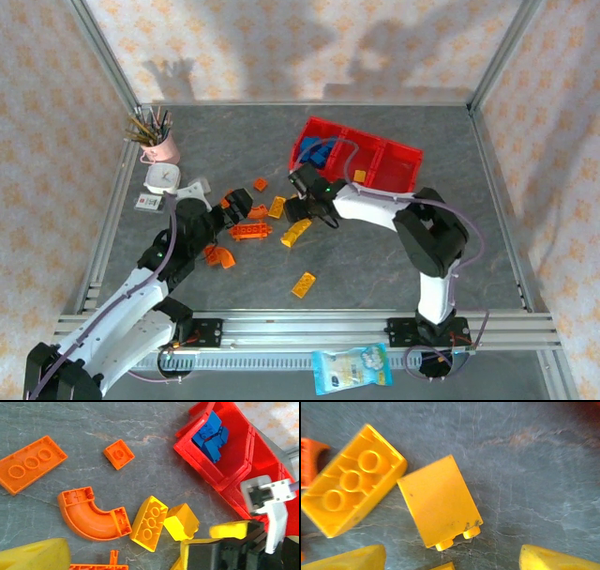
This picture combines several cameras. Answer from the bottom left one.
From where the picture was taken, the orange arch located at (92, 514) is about 0.237 metres away.
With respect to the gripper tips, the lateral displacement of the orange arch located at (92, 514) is 0.089 metres to the left.
